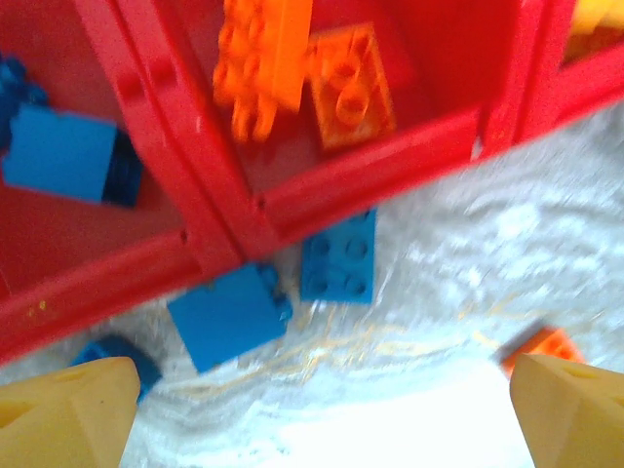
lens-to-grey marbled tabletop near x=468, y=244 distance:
0.189 m.
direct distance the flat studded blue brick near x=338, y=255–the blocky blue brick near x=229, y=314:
0.051 m.
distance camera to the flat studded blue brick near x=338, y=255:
0.165 m.
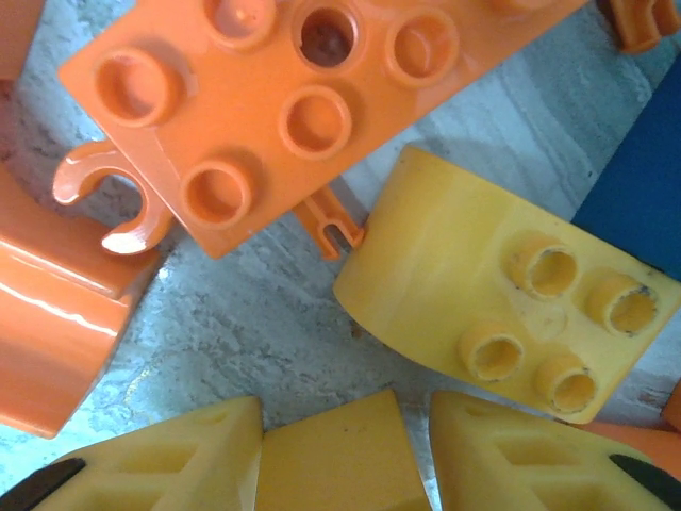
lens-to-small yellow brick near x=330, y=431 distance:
0.088 m.
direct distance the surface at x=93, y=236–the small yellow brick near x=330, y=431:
0.059 m.
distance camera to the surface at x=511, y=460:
0.072 m.
